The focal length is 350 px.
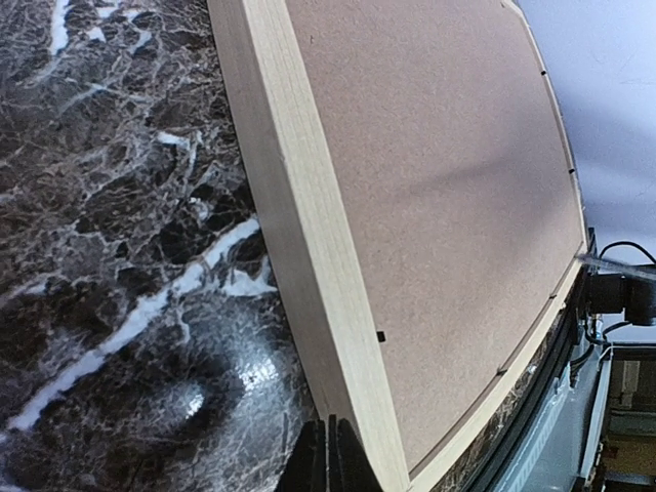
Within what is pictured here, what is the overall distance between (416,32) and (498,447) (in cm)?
31.3

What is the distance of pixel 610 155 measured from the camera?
0.494 metres

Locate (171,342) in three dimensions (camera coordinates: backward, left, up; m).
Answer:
(-0.100, 0.046, -0.030)

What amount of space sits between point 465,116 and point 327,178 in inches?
5.22

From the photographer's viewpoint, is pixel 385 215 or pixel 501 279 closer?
pixel 385 215

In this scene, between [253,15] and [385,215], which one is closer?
[253,15]

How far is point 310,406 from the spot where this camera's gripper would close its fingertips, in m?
0.038

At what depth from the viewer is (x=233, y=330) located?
11.3cm

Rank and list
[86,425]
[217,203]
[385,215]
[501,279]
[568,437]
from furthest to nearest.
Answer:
[568,437], [501,279], [385,215], [217,203], [86,425]

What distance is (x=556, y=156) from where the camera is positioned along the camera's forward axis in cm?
31.6

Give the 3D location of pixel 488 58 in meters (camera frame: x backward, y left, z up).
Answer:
(-0.233, -0.137, 0.152)

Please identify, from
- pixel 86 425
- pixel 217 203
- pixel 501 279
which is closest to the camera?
pixel 86 425

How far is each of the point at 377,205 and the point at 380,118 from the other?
1.56 inches

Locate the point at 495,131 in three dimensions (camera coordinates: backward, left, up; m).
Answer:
(-0.218, -0.125, 0.082)

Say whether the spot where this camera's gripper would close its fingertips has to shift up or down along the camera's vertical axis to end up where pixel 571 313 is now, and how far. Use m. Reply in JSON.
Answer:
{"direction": "down", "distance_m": 0.035}

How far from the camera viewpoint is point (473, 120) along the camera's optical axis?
0.198 m

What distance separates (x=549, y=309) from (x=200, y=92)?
295 mm

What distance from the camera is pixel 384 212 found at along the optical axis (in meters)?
0.139

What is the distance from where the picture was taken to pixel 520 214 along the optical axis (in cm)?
23.0

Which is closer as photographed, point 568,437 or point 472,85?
point 472,85

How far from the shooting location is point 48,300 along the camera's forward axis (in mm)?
78

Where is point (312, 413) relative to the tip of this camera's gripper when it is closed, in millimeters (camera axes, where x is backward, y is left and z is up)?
(-36, 5, -12)

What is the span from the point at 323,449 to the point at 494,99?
0.256 metres

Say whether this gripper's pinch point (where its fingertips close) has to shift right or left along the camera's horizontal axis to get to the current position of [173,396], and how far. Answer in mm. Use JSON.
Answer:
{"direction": "left", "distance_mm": 48}

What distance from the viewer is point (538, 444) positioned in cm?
29.5

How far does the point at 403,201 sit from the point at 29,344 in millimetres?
147

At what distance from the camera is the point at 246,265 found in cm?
11.8
